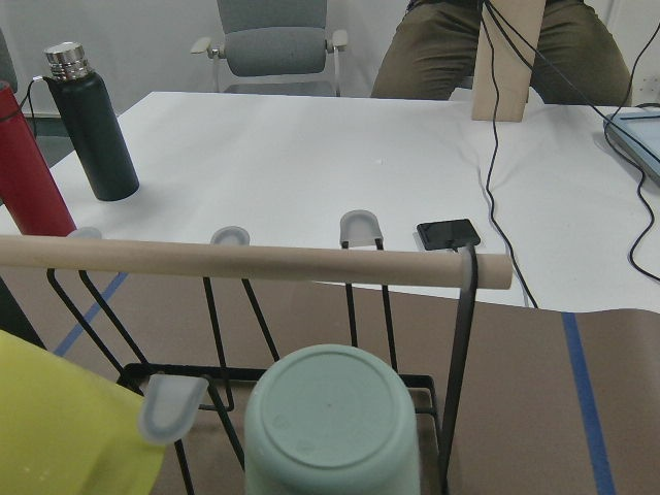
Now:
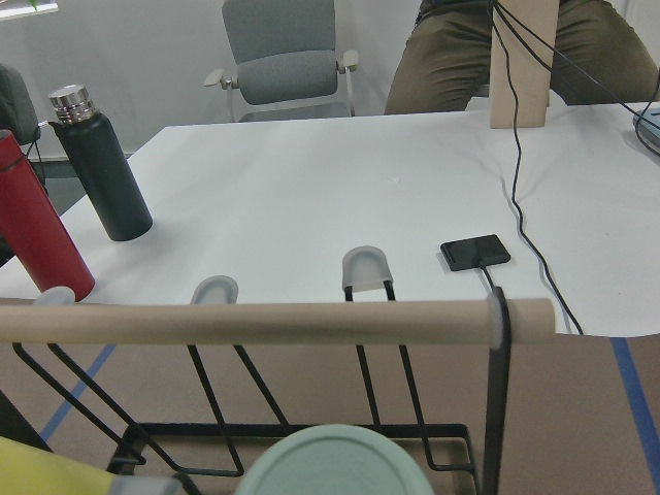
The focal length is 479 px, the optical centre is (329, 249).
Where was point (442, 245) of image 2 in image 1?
[419, 226]
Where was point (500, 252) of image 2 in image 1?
[471, 235]
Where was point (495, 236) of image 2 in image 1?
[468, 221]
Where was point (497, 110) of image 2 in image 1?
[479, 103]
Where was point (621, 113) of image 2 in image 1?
[593, 115]
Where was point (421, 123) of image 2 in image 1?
[406, 108]
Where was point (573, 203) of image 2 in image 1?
[541, 196]
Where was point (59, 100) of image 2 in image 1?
[55, 56]
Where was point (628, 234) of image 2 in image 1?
[588, 227]
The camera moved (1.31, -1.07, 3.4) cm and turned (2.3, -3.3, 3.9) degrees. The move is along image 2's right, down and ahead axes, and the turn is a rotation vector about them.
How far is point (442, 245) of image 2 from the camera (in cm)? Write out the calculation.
Same point in image 1: (419, 226)
Lens distortion: small
Corrected for the turn = (419, 226) rotated by (-2.3, 3.3, -3.9) degrees = (447, 238)
Disparity in y = 238 - 245 = -7 px, too small to triangulate
Estimated depth ≈ 60.8 cm
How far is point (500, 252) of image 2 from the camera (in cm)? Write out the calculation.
Same point in image 1: (471, 235)
Lens distortion: small
Corrected for the turn = (471, 235) rotated by (-2.3, 3.3, -3.9) degrees = (501, 243)
Disparity in y = 243 - 252 = -9 px, too small to triangulate
Estimated depth ≈ 58.3 cm
